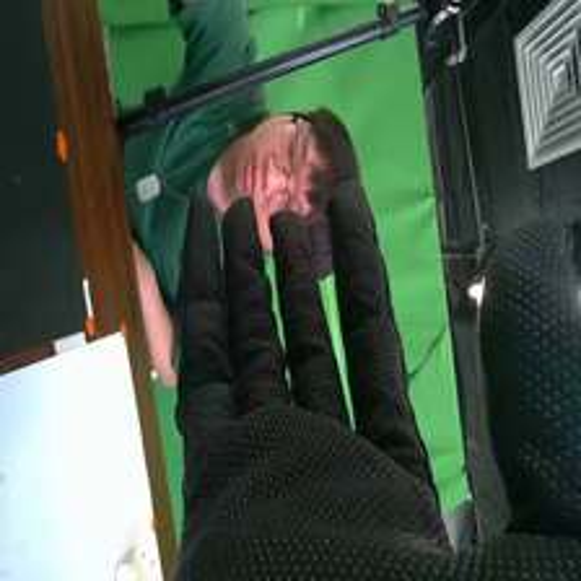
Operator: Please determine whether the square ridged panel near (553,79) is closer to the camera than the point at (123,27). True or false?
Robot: false
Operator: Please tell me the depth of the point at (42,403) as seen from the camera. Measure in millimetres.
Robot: 245mm
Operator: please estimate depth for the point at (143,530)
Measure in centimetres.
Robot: 35.8cm
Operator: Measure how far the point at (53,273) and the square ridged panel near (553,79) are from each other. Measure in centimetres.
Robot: 210.6cm
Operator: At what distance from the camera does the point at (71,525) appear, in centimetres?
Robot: 25.4cm
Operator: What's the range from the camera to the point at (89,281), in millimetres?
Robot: 328mm
